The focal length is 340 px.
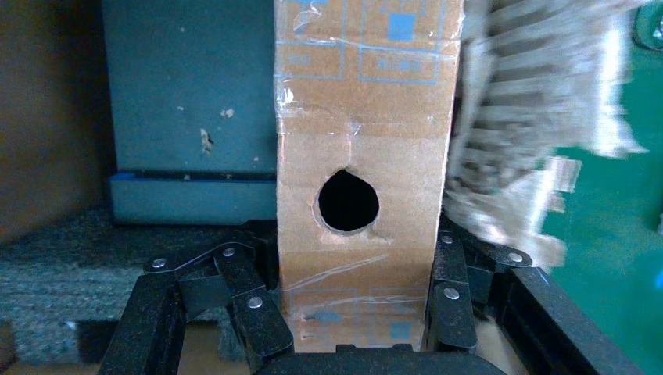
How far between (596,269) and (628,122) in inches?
5.46

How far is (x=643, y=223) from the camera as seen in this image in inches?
12.28

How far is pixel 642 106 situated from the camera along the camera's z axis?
27.9 cm

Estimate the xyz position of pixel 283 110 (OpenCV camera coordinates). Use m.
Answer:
(-0.014, -0.023, 0.095)

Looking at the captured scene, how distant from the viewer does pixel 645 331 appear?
13.80 inches

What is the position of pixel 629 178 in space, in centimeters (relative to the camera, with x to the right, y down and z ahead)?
(26.2, -1.1, 29.8)

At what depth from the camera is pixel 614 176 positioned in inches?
11.70

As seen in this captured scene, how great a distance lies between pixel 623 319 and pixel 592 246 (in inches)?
3.84

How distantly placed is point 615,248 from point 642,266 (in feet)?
0.122

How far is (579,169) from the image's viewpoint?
0.295 metres

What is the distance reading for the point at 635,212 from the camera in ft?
1.011

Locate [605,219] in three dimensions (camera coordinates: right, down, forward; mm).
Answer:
(249, 25, 309)

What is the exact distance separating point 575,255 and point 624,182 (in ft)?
0.254

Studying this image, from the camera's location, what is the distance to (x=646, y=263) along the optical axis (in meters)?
0.325

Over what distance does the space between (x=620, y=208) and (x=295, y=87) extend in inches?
13.67

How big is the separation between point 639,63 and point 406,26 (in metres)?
0.289

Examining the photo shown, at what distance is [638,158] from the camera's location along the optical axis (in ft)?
0.962

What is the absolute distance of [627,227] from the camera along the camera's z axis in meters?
0.313
